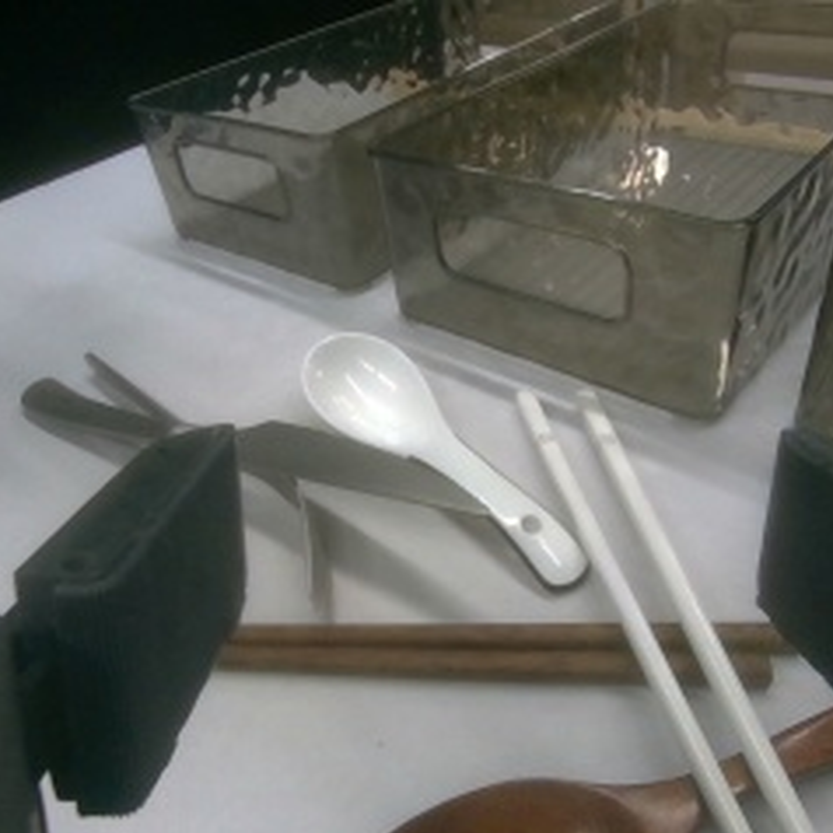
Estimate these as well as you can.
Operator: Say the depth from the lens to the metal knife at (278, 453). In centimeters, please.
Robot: 24cm
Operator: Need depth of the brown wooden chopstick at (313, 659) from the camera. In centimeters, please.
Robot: 20cm
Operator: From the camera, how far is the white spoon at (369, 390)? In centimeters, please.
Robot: 28cm
